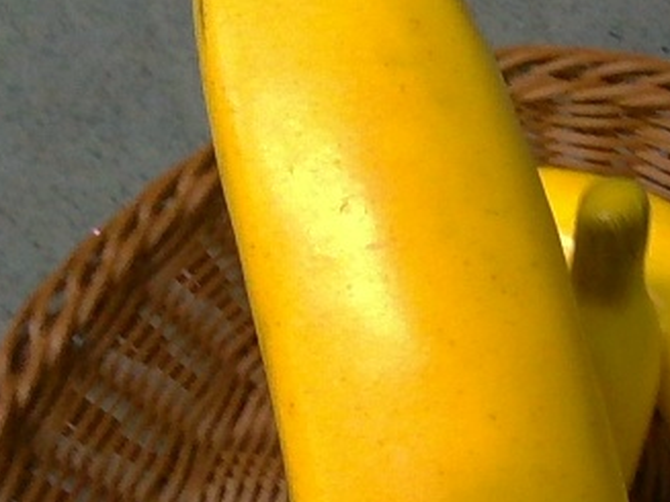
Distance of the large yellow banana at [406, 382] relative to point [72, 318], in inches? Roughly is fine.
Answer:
6
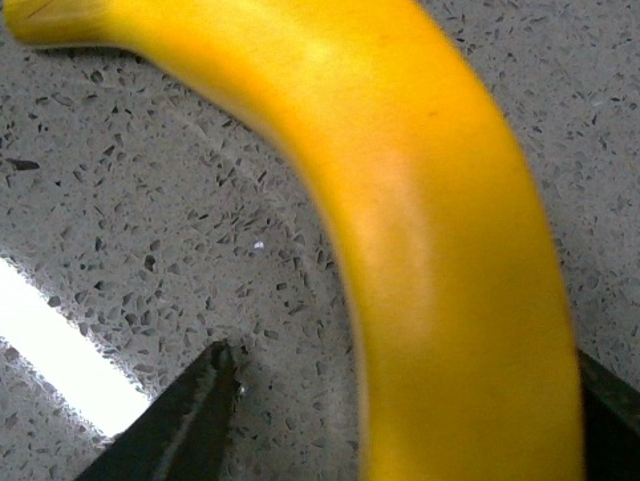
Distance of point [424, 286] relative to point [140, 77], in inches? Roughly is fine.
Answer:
3
